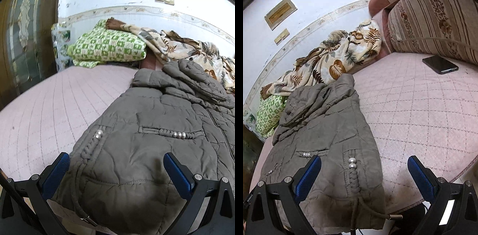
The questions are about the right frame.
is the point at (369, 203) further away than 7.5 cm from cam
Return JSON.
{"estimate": true}

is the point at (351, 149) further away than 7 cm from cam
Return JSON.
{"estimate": true}

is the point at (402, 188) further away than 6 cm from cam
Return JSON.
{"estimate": true}

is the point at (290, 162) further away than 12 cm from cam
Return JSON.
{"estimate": true}

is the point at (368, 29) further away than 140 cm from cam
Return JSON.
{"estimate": false}

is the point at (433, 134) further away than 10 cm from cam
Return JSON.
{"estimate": true}

